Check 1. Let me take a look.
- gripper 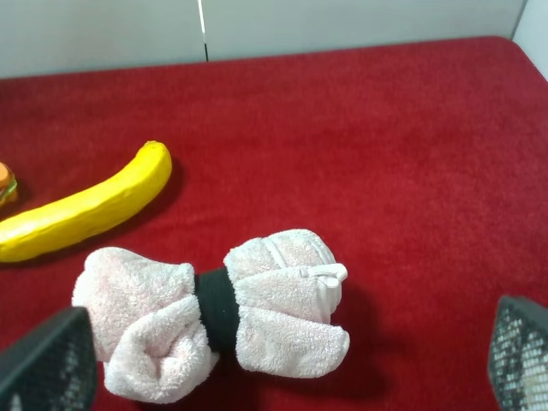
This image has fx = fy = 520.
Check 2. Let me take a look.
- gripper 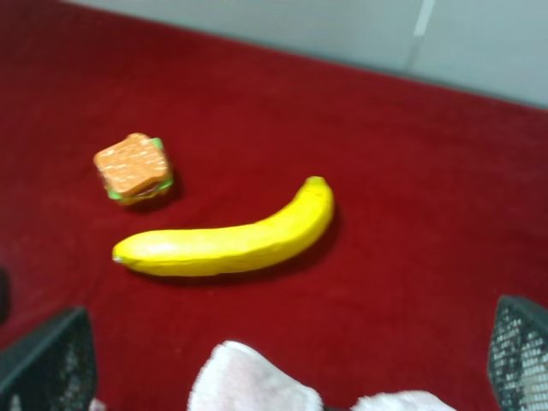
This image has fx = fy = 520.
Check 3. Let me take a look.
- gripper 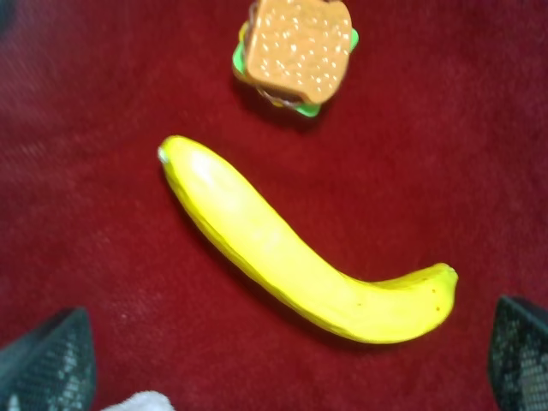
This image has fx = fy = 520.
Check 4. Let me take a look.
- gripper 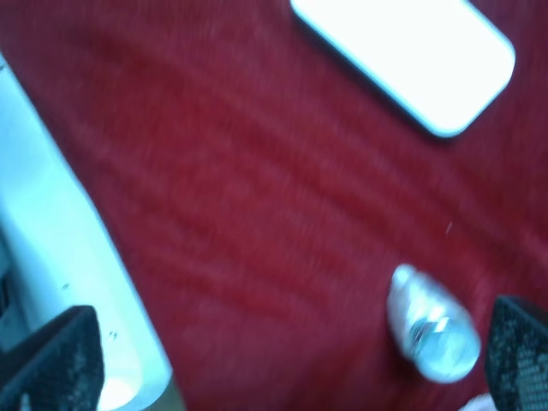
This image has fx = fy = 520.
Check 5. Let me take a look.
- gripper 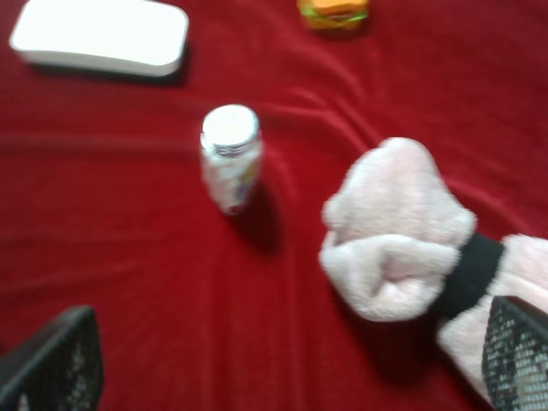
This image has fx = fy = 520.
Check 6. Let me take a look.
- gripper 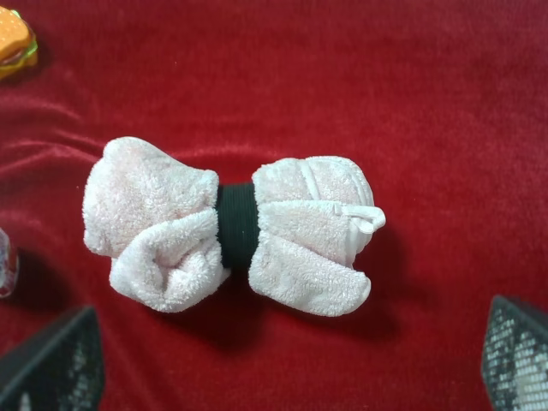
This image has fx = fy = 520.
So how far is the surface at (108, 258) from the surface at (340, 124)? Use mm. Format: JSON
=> {"answer_mm": 217}
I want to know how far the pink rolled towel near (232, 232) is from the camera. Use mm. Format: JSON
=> {"answer_mm": 322}
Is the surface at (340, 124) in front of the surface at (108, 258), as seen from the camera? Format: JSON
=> {"answer": false}
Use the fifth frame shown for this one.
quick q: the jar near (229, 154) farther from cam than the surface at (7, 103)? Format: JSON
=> {"answer": false}
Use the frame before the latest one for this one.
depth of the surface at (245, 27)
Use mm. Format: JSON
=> {"answer_mm": 462}
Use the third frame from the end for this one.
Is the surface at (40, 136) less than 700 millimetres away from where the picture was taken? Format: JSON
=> {"answer": true}
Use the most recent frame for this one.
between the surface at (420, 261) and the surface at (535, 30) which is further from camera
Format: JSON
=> {"answer": "surface at (535, 30)"}
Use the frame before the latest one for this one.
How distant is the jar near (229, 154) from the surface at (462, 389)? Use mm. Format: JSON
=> {"answer_mm": 216}
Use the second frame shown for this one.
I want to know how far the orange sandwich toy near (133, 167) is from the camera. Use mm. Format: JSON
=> {"answer_mm": 447}
